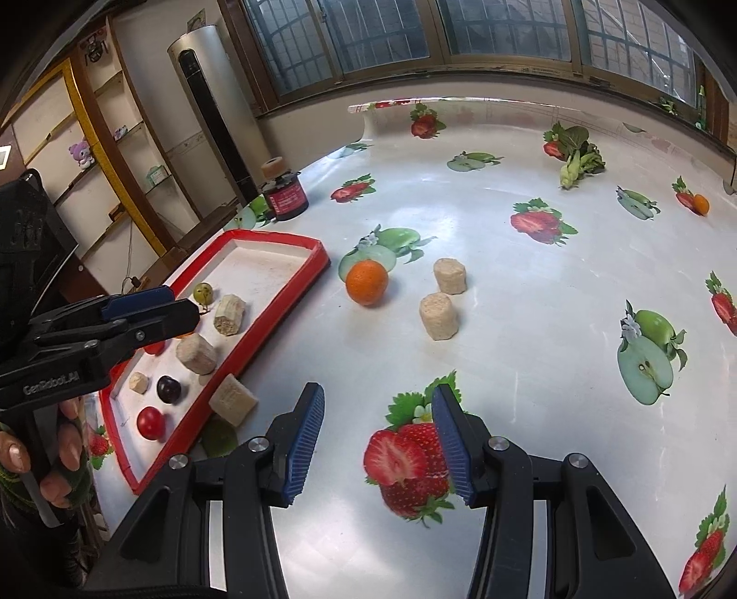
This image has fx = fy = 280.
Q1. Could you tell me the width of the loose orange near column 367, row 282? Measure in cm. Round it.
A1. Approx. 3 cm.

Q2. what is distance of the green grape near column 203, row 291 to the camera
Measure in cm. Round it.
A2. Approx. 29 cm.

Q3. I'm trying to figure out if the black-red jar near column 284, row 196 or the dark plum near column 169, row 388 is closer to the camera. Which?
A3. The dark plum.

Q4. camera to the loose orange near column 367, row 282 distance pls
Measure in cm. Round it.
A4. Approx. 22 cm.

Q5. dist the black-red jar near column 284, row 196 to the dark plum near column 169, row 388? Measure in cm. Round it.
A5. Approx. 29 cm.

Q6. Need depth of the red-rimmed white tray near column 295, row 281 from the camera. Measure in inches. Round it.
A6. Approx. 10 in.

